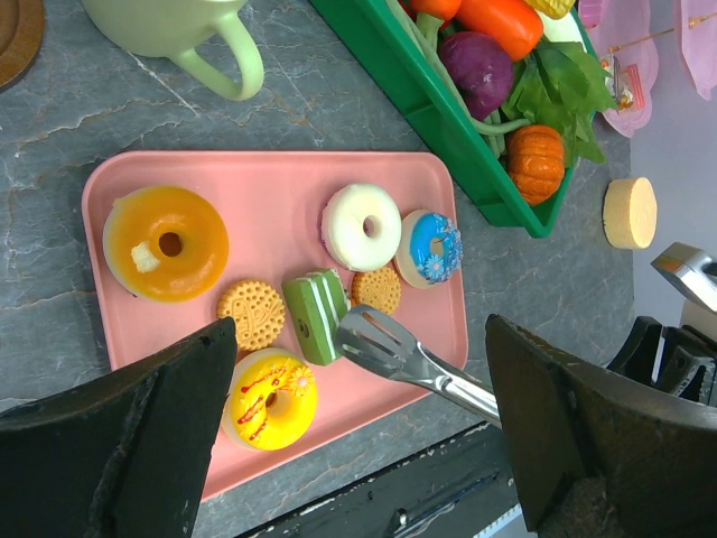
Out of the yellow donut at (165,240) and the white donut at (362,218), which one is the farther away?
white donut
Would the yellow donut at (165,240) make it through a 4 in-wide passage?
Yes
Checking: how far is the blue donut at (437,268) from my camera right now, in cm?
37.4
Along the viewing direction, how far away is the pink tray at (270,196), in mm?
316
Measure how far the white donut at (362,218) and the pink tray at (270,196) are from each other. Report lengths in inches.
2.7
